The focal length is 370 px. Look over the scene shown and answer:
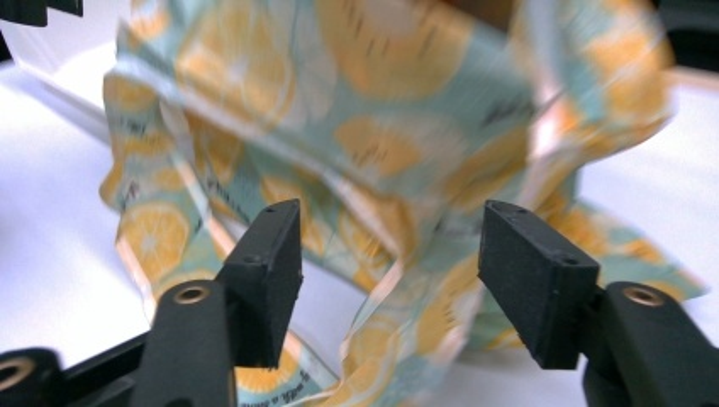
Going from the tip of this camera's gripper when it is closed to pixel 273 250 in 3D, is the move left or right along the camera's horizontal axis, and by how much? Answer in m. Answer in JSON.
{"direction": "left", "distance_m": 0.026}

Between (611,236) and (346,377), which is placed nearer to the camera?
(346,377)

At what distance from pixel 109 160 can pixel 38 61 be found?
0.725 feet

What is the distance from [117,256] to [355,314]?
153 millimetres

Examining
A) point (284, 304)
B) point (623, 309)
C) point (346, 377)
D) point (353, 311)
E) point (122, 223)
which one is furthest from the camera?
point (122, 223)

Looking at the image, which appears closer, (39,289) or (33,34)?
(39,289)

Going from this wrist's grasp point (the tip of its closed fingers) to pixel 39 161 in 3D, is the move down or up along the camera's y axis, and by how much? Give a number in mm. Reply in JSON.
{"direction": "up", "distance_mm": 40}

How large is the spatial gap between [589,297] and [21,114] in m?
0.480

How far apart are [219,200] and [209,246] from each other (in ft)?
0.102

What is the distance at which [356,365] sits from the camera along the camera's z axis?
0.163 metres

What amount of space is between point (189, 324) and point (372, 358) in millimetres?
119

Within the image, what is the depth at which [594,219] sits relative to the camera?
0.694ft

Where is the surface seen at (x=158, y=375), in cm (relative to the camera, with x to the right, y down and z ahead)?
(-2.6, 2.3, 4.8)

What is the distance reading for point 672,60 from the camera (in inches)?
32.64

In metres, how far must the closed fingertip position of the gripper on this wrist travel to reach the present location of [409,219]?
0.060

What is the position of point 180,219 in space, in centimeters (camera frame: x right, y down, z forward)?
(-11.0, 1.0, 22.6)

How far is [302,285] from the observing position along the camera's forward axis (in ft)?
0.681

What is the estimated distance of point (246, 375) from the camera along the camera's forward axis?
171mm

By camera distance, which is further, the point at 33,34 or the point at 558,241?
the point at 33,34

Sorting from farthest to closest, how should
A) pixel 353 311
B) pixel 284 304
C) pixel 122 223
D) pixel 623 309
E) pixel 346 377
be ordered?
pixel 122 223 → pixel 353 311 → pixel 346 377 → pixel 284 304 → pixel 623 309

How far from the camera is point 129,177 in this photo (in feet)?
0.739

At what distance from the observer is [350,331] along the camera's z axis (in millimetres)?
182

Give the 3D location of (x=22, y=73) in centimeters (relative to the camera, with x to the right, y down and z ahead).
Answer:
(-38.1, -14.7, 41.6)

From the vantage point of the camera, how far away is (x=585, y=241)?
0.661 ft

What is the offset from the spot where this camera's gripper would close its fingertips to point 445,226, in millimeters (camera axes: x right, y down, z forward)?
(30, 4, 54)

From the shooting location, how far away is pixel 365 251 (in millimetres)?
203

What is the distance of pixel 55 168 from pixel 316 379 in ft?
0.909
